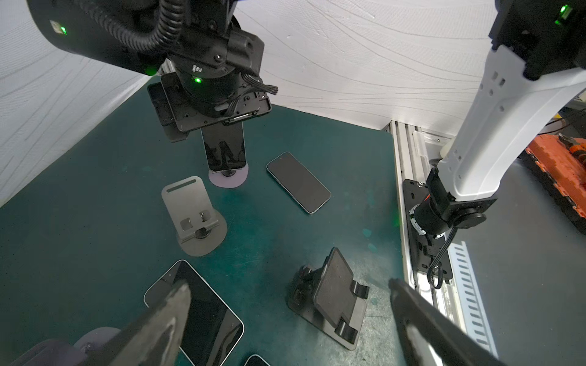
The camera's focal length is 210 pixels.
**Question:** After the wrist spins the camera 360 degrees about its viewing axis, where does the grey round-foot metal stand at <196, 247> appear, left or right?
[A] right [B] left
**Answer:** B

**Question:** Ignoring the half of the frame that the grey round-foot metal stand at <196, 247> is missing from, which half remains to look at, right or left?
[A] right [B] left
**Answer:** B

